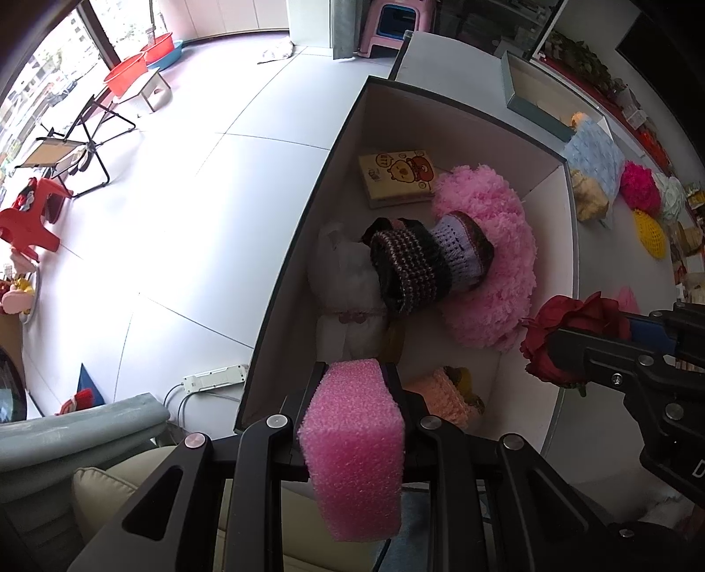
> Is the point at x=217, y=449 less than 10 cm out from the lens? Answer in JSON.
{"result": true}
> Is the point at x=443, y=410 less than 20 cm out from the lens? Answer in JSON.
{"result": true}
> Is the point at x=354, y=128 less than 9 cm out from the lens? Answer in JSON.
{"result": false}
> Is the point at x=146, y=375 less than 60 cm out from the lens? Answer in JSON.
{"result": true}
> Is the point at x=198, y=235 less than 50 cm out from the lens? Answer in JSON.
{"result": true}
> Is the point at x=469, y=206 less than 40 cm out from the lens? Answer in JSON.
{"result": true}
